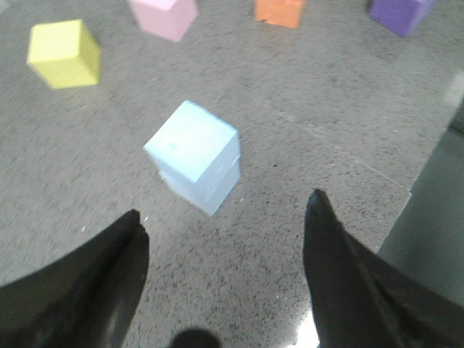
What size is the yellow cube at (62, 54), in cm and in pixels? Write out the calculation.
Physical span: about 9.3 cm
Edge pixels: (28, 58), (100, 50)
Apparent span = sqrt((100 - 28)^2 + (58 - 50)^2) = 72 px
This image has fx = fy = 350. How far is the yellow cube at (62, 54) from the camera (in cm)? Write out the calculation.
Depth = focal length * physical span / apparent span = 350 * 9.3 / 72 = 45.2 cm
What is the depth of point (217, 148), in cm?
30.8
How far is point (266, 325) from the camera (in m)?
0.36
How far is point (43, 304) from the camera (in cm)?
6.5
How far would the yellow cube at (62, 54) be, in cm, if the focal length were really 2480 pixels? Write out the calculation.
Depth = focal length * physical span / apparent span = 2480 * 9.3 / 72 = 320.3 cm
